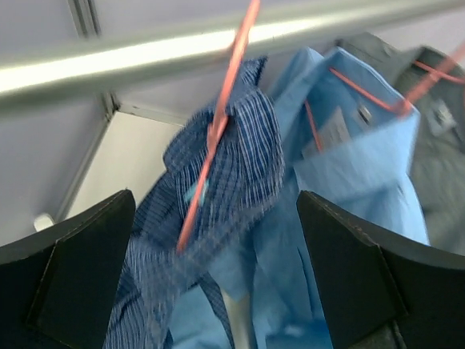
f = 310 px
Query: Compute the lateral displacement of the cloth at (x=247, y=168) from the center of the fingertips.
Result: About 21 millimeters to the right.
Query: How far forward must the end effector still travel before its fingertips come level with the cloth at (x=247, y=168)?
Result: About 67 millimeters.
